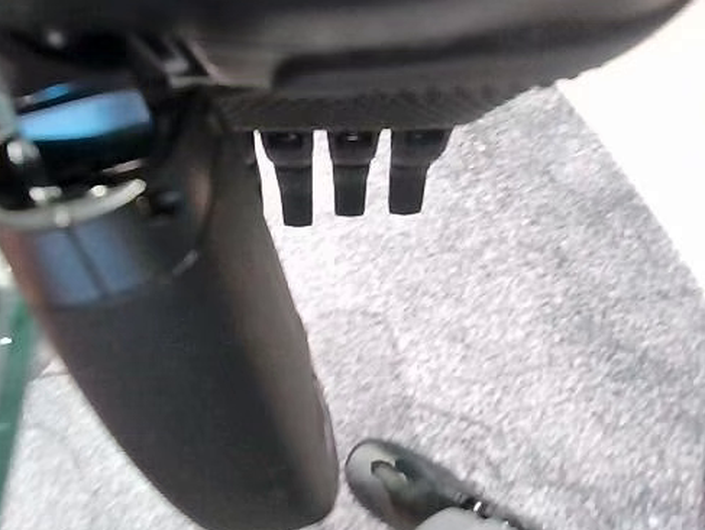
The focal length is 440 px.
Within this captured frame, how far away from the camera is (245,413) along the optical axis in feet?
0.225

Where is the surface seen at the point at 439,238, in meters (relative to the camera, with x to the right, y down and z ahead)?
(0.105, -0.035, 0.548)

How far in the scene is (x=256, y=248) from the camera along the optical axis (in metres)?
0.064

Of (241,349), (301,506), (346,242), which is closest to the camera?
(241,349)

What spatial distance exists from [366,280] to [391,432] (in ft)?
0.557

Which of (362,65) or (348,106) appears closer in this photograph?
(362,65)

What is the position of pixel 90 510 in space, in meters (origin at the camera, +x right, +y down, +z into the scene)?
(-0.290, 0.271, 0.468)

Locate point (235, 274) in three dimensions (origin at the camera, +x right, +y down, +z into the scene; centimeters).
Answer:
(-1.6, 0.1, 5.9)

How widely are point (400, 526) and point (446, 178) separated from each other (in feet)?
1.307

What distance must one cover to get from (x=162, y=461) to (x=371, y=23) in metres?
0.069

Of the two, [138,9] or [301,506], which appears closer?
[138,9]

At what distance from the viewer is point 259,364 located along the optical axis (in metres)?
0.067

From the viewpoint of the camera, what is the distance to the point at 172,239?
0.167 feet

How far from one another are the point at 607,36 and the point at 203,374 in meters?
0.066

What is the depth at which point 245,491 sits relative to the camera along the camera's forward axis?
78 mm

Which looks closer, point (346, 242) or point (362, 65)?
point (362, 65)

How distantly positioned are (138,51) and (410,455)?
46.5 centimetres

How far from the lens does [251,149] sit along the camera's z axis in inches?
2.85

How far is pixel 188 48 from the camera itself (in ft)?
0.155

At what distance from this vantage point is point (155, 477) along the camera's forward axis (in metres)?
0.070

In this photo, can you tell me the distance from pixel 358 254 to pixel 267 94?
0.484 meters

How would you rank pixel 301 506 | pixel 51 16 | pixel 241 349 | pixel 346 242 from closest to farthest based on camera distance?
pixel 51 16, pixel 241 349, pixel 301 506, pixel 346 242

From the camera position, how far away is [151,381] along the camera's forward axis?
5.9 centimetres
